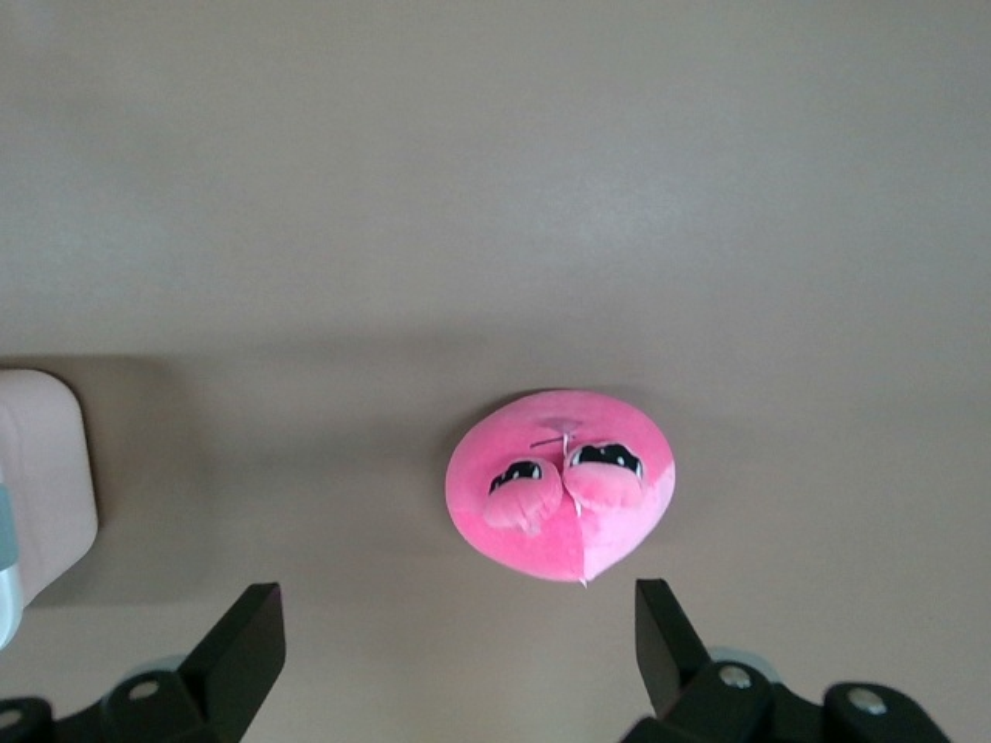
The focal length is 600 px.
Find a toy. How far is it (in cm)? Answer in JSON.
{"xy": [562, 480], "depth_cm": 40.5}
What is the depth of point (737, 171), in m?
0.524
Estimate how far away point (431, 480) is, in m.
0.583
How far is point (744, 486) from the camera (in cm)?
57.7
